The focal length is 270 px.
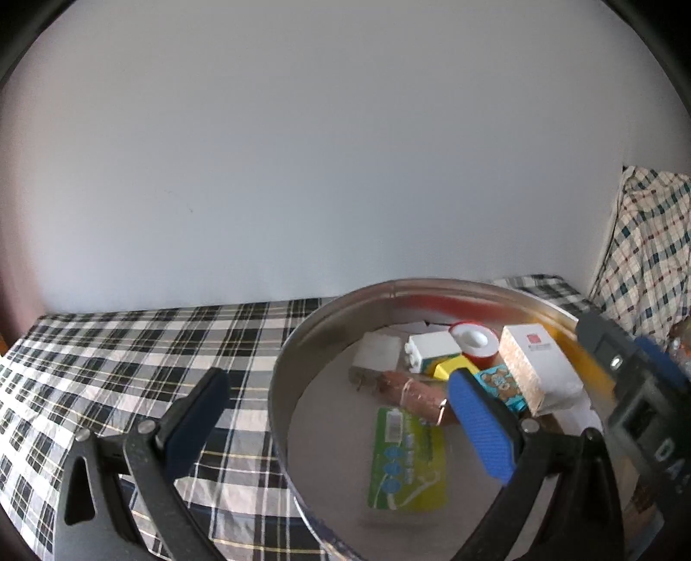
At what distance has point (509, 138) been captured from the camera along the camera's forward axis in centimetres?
27.3

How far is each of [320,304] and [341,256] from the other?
0.07 m

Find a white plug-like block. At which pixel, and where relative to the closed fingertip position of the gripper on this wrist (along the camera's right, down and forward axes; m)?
[375,351], offset (0.032, 0.012, 0.083)

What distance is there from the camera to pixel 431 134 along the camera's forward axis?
0.896 feet

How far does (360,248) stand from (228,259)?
175mm

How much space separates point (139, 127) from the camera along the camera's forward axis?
0.740ft

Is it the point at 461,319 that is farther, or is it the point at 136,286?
the point at 136,286

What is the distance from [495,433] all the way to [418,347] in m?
0.14

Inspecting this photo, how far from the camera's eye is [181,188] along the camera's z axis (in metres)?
0.28

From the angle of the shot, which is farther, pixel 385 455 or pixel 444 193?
pixel 444 193

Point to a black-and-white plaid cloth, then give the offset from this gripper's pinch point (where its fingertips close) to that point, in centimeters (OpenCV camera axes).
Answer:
(129, 358), offset (-25.0, 4.1, 10.8)

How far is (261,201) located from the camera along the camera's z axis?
299 mm

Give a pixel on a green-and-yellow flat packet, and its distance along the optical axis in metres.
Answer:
[406,461], 0.120 metres

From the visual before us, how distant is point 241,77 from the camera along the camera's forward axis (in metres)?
0.22

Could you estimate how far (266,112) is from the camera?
24.8 centimetres

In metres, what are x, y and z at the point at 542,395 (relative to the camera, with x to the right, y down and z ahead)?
(0.127, 0.062, 0.118)

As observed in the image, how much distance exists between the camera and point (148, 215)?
0.28 metres

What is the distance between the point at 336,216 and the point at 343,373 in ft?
0.63

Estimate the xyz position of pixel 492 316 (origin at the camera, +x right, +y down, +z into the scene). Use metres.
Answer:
(0.162, 0.022, 0.242)

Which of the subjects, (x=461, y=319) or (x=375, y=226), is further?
(x=375, y=226)
